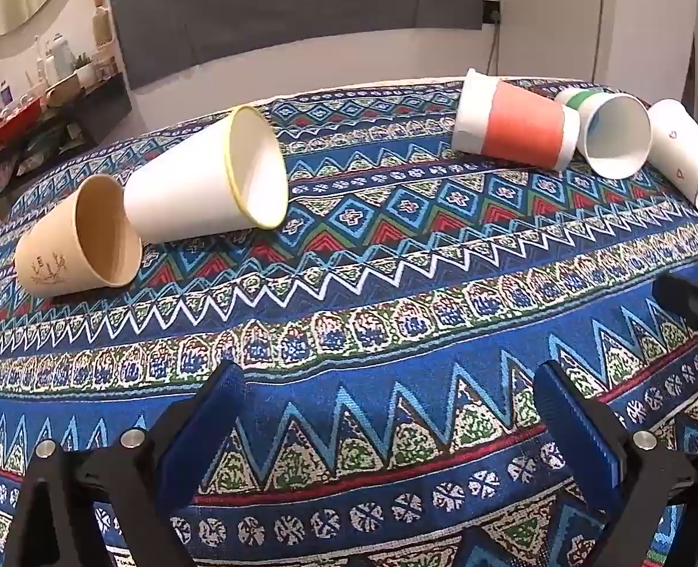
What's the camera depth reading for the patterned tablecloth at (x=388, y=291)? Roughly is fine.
17 cm.

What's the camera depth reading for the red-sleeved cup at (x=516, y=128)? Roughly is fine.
22 cm.

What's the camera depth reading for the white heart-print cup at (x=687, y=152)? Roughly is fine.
18 cm.

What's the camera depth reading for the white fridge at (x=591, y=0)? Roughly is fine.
52 cm.

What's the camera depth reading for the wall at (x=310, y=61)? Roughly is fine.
94 cm.

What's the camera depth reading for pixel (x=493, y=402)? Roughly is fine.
13 cm.

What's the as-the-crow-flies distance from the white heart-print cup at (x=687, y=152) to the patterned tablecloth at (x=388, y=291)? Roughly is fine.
28 cm.

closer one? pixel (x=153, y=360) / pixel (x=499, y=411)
Pixel (x=499, y=411).

